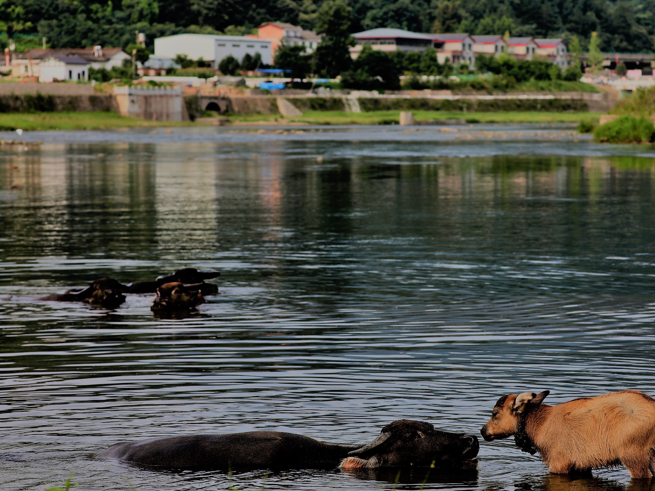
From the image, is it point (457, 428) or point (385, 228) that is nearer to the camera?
point (457, 428)

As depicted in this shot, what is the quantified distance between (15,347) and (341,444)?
638cm

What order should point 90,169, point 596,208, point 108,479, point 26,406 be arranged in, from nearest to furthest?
point 108,479 < point 26,406 < point 596,208 < point 90,169

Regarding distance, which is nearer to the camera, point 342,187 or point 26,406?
point 26,406

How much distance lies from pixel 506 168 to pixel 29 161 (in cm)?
2771

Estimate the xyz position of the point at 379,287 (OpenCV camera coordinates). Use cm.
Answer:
(88, 71, 1903)

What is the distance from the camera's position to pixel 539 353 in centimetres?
1326

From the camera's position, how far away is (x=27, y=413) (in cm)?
1071

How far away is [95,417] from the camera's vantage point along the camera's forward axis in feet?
34.6

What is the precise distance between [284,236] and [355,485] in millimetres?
18890

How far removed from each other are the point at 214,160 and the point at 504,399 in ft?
194

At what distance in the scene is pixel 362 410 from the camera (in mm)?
10550

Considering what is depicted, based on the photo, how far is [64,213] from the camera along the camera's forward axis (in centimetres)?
3365

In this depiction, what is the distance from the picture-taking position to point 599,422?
26.2 feet

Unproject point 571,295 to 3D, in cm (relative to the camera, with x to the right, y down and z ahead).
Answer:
(390, 80, 1790)

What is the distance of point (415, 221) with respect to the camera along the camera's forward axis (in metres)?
30.6

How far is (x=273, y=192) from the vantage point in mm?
41543

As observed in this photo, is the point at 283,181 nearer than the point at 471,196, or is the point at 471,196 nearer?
the point at 471,196

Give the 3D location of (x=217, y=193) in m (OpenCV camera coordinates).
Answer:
(-4.05, -1.91, 41.63)

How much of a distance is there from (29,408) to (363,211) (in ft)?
76.2

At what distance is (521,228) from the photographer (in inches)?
1120

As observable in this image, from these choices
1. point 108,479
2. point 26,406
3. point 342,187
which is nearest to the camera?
point 108,479

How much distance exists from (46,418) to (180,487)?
8.33 feet
